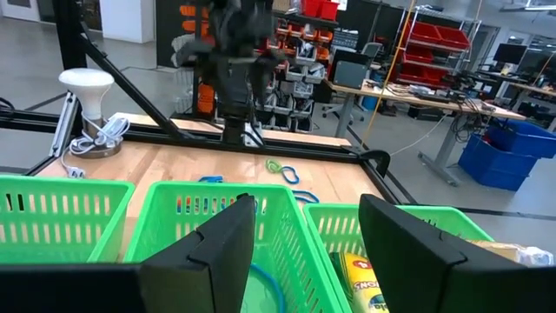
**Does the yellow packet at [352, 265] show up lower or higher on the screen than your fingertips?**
lower

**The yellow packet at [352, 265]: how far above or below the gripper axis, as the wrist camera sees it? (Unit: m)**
0.095 meters down

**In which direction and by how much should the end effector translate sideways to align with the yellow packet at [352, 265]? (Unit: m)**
0.045 meters right

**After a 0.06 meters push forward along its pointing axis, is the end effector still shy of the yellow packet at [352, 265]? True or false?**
true

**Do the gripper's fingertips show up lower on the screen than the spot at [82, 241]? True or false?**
false

